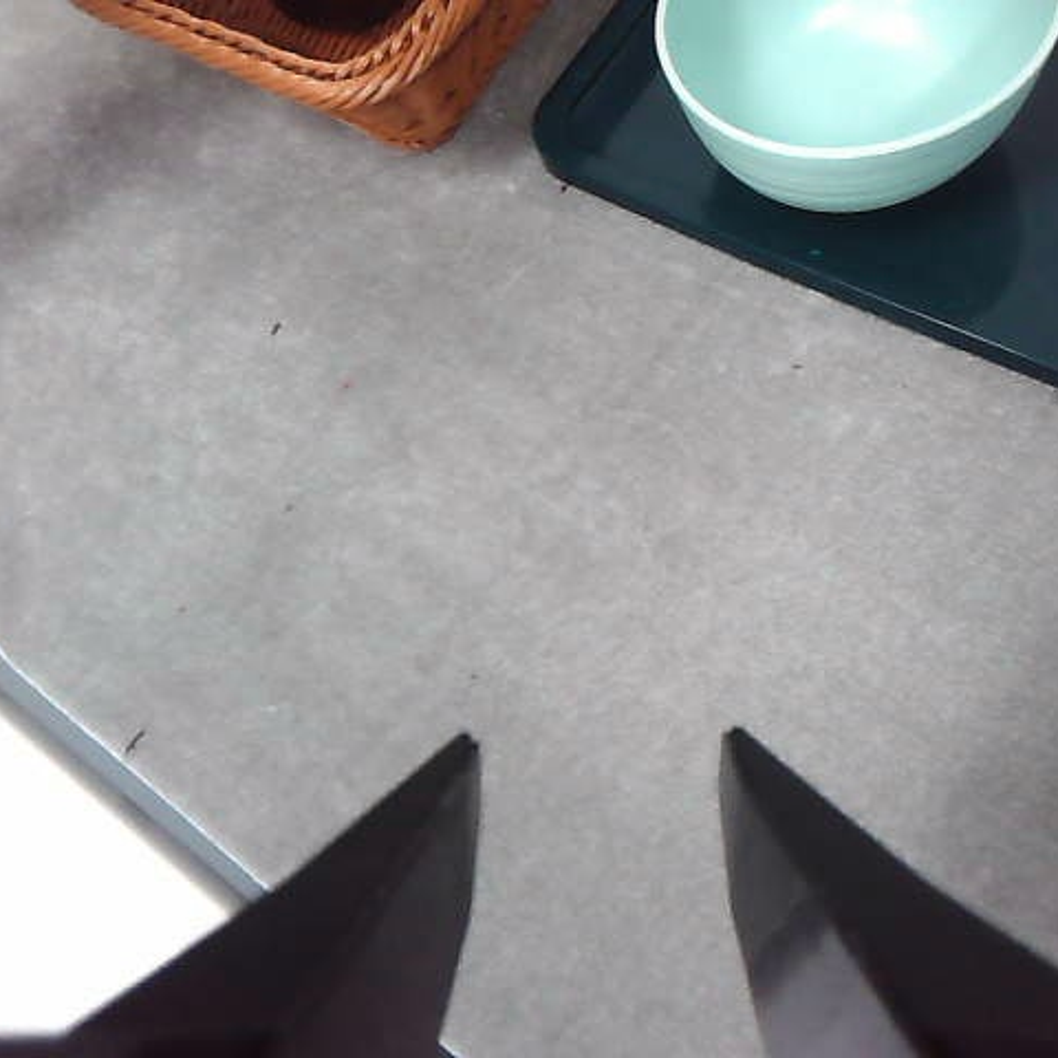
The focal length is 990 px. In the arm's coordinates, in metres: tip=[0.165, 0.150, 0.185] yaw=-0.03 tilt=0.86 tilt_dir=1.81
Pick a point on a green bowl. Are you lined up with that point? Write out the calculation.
Green bowl: pixel (860, 91)
Going straight down, the gripper lands at: (771, 895)
Offset right in the image: about 0.052 m
Offset up in the image: about 0.265 m
Image right, in the arm's axes = (cos(yaw), sin(yaw)) = (cos(-0.03), sin(-0.03)) = (1.000, -0.030)
Image up, in the arm's axes = (-sin(yaw), cos(yaw)) = (0.030, 1.000)
Move = offset right * image right + offset up * image up = 0.052 * (1.000, -0.030) + 0.265 * (0.030, 1.000) = (0.060, 0.263) m
New position = tip + move = (0.165, 0.150) + (0.060, 0.263) = (0.225, 0.413) m
Length of the move = sqrt(0.060^2 + 0.263^2) = 0.270 m
Lined up (within 0.02 m)? 0.270 >= 0.02, so no
